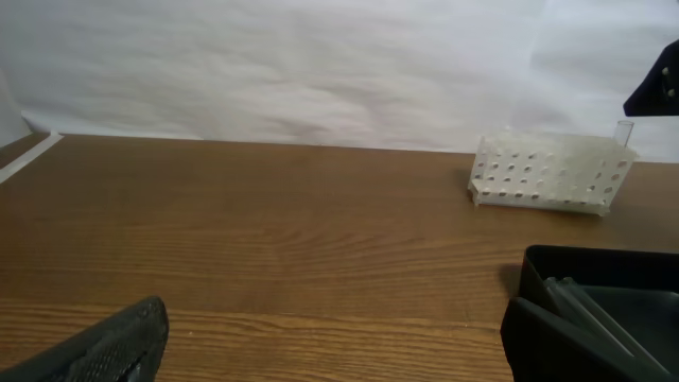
distance camera to the tray ... 33.4 cm.
pixel of the creased white backdrop ... 265,64
the point at 194,129 observed depth ... 62.6 cm.
est. distance the point at 660,128 to the point at 86,114 ... 102.1 cm.
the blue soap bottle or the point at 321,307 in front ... Not in this picture.
farther from viewpoint the rack vs the point at 125,34 ... The point at 125,34.
